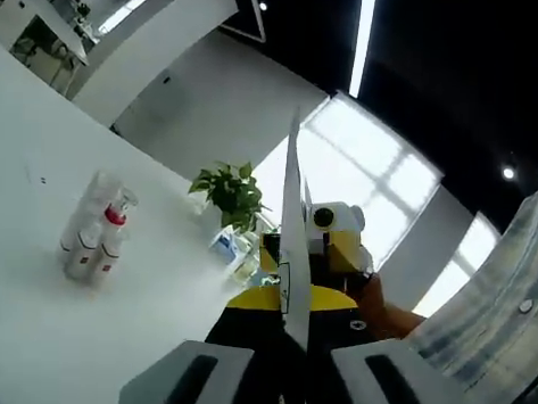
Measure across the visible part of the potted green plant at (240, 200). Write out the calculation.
Physical size ≈ 30.9 cm
Edges: (213, 171), (256, 217)
Size in pixels = √((256 − 213)² + (217 − 171)²) = 63 px
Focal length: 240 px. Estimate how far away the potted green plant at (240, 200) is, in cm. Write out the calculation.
Depth = focal length × physical size ÷ size in pixels = 240 × 30.9 ÷ 63 = 117.7 cm
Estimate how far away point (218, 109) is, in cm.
294.6
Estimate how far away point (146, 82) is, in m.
2.341
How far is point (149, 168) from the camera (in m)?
1.070
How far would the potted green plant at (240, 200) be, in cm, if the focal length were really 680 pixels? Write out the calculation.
Depth = focal length × physical size ÷ size in pixels = 680 × 30.9 ÷ 63 = 333.5 cm
